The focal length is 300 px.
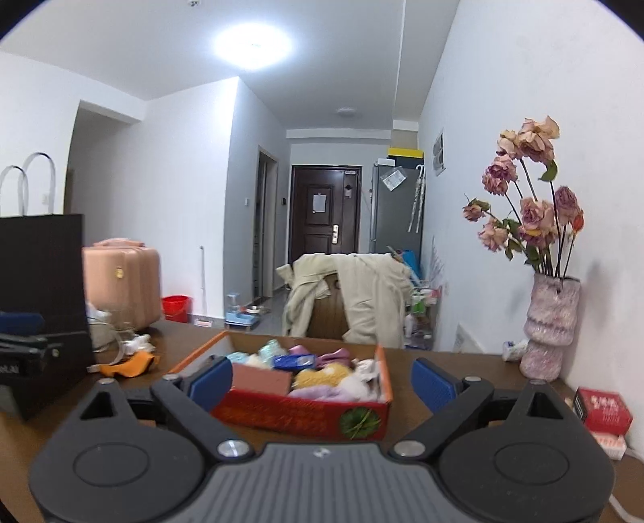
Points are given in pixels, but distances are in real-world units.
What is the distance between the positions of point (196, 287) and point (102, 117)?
292.8 centimetres

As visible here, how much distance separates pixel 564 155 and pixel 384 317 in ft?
2.87

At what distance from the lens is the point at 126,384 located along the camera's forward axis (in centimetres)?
45.3

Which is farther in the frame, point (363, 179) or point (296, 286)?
point (363, 179)

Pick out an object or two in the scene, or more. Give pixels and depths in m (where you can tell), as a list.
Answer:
- sponge (259, 380): 0.422 m
- box (281, 415): 0.379 m
- red packet (604, 407)

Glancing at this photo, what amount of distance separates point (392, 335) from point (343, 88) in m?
2.92

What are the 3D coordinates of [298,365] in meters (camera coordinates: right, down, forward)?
(-0.042, 0.125, 0.489)

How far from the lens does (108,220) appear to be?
9.858 ft

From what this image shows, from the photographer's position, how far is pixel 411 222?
2.93 metres

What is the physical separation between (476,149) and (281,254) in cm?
378.9

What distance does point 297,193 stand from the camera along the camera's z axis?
4771mm

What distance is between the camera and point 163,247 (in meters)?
2.92

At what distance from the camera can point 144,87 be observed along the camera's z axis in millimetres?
2311

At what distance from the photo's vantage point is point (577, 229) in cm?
35.2

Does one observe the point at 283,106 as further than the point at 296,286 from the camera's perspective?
Yes

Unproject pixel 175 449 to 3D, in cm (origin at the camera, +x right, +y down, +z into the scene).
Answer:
(-3.1, 3.4, 5.1)

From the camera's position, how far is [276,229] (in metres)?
4.36

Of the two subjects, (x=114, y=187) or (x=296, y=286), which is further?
(x=114, y=187)
